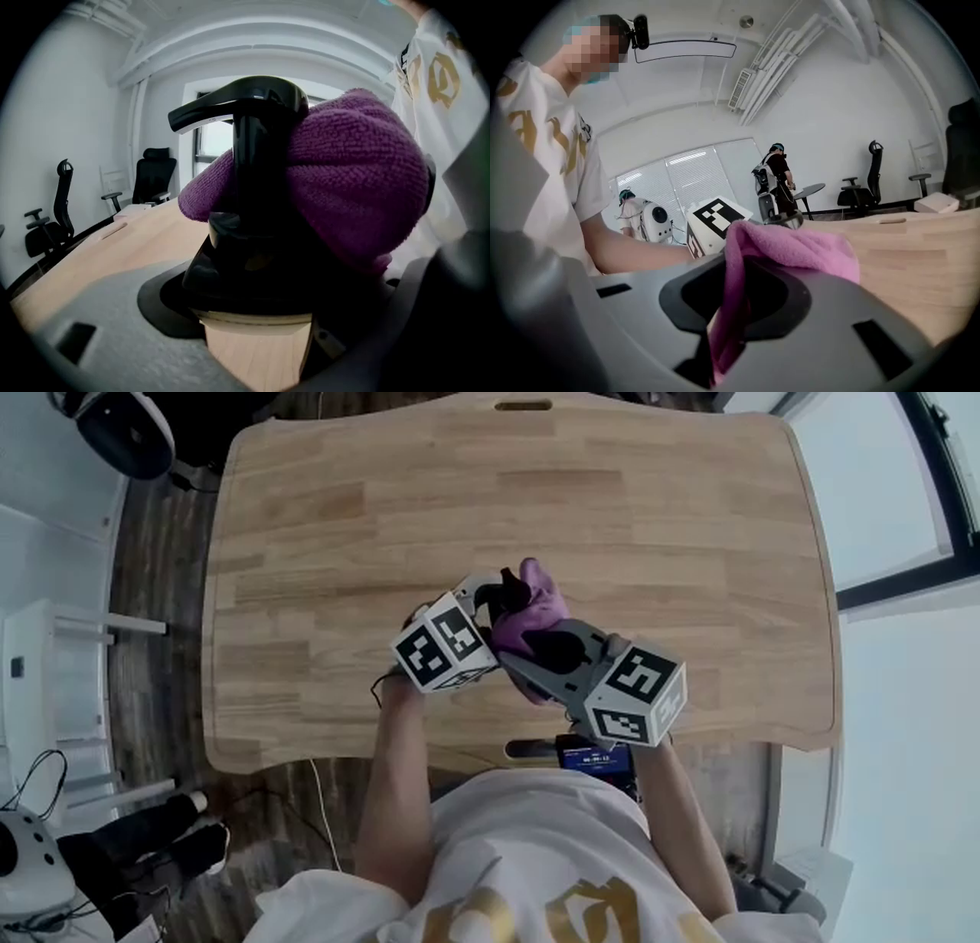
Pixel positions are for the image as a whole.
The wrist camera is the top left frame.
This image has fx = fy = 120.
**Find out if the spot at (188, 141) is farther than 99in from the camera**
No

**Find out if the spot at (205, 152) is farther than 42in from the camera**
Yes

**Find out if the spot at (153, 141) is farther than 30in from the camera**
Yes

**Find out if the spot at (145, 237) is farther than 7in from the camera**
Yes

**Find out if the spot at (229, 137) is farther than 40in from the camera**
Yes

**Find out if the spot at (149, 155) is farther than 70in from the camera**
No

